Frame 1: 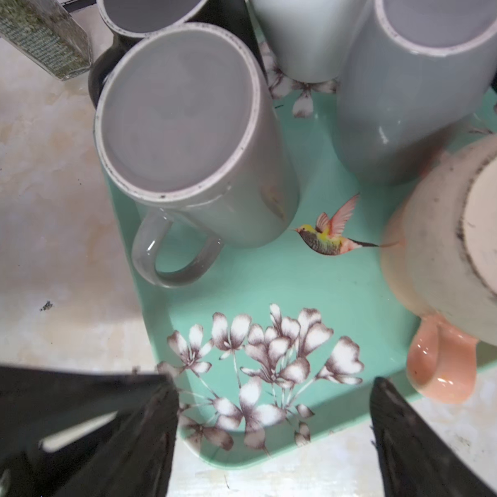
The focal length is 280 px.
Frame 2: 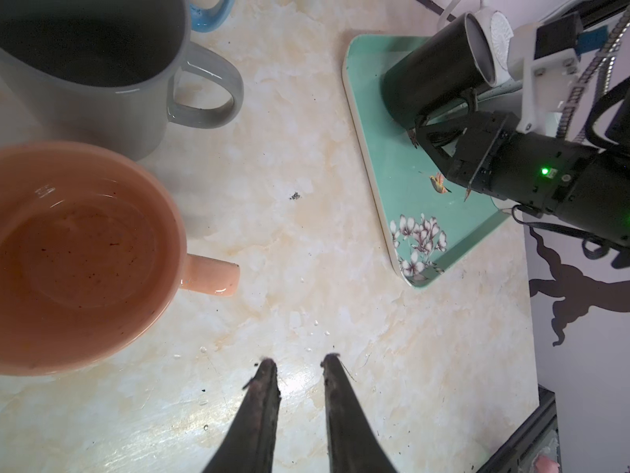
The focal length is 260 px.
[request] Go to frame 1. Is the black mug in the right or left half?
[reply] Left.
